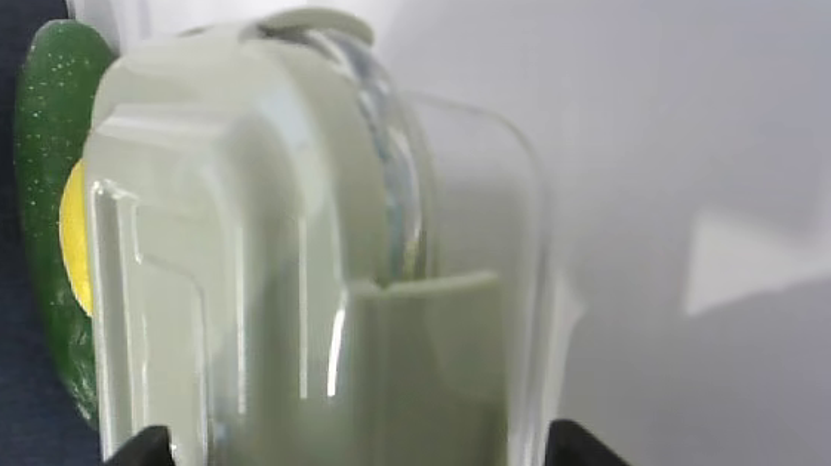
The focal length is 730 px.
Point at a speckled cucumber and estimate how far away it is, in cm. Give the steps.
Pixel: (68, 59)
Endpoints: (51, 353), (68, 21)
Apparent size = sqrt((68 - 51)^2 + (353 - 21)^2) = 332 px
True size: about 14.3 cm
Distance = focal length * true size / apparent size = 730 * 14.3 / 332 = 31.4 cm
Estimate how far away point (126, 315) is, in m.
0.157
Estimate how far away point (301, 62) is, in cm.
10.4
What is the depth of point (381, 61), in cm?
17.1
